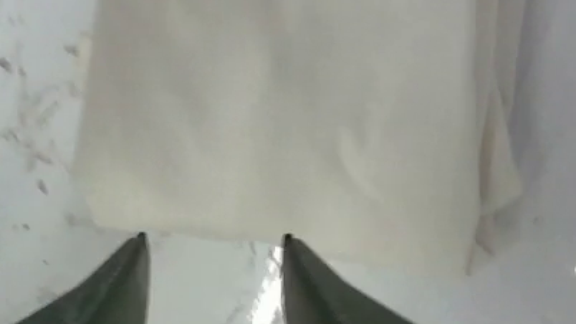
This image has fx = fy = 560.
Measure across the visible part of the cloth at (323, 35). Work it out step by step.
Real size: about 19.9 cm
Opposite edges: (98, 14), (516, 53)
Apparent size = sqrt((516 - 98)^2 + (53 - 14)^2) = 420 px
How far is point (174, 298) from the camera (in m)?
0.33
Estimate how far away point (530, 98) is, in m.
0.23
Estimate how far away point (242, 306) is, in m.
0.30
